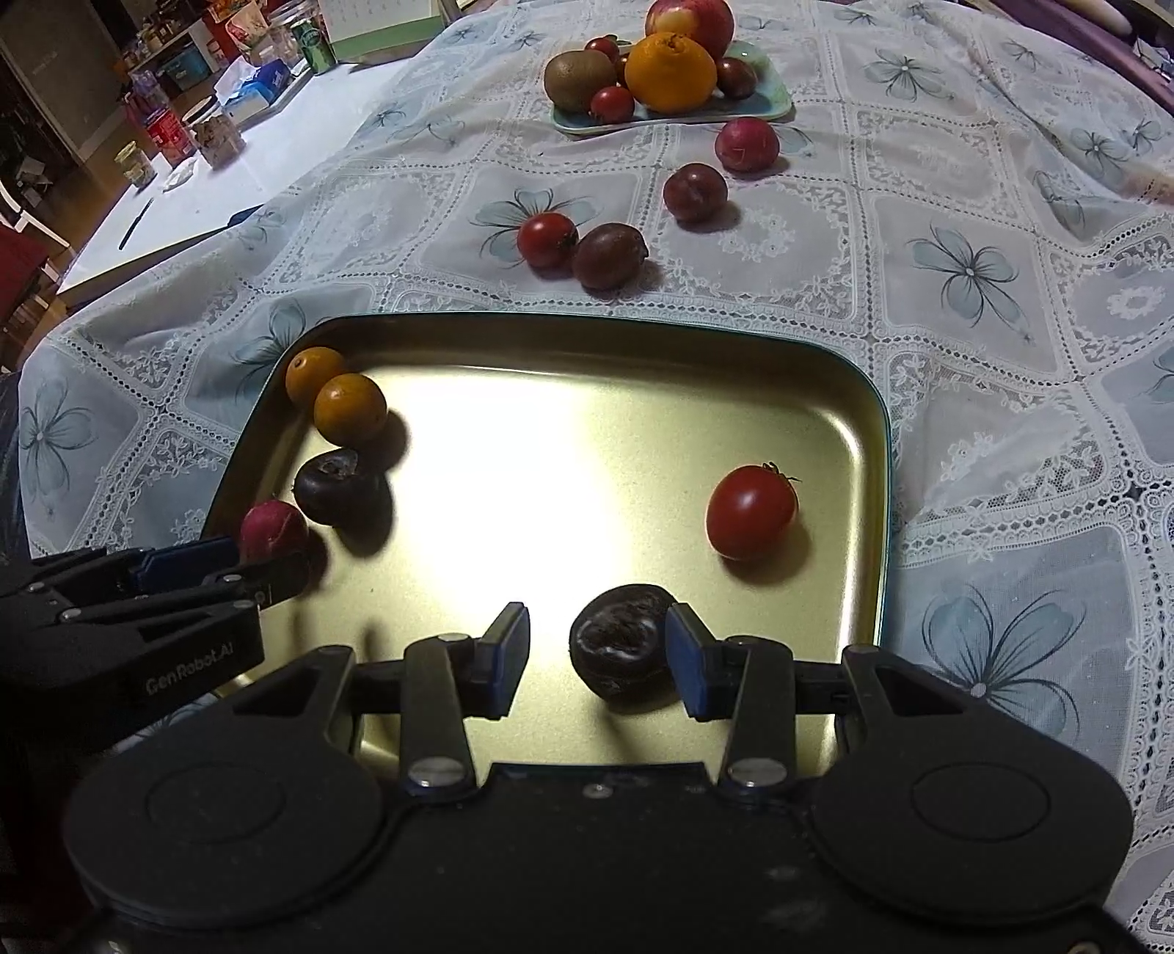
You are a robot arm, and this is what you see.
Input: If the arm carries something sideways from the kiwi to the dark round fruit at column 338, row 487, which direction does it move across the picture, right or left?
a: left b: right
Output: a
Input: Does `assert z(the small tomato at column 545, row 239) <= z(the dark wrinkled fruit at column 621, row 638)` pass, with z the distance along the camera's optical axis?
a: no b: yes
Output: a
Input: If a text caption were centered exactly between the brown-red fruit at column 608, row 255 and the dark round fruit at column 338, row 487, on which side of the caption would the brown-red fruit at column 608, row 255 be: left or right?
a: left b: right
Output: b
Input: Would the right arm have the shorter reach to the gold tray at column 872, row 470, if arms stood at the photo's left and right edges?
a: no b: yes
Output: b
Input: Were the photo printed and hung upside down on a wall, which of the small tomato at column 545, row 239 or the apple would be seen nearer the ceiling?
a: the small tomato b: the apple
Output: a
